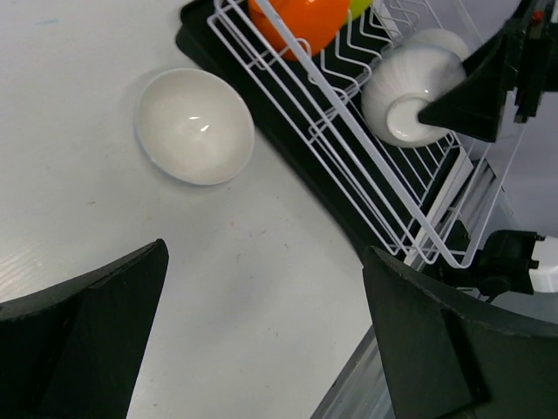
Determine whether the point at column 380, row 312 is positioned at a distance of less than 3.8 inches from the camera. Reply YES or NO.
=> NO
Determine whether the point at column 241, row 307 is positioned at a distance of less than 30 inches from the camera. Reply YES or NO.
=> YES
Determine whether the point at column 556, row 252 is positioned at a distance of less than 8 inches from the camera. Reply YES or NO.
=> NO
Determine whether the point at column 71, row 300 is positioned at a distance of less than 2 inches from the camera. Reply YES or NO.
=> NO
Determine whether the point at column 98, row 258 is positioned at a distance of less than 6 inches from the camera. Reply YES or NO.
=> NO
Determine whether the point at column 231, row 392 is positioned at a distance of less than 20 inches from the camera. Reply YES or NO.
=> YES
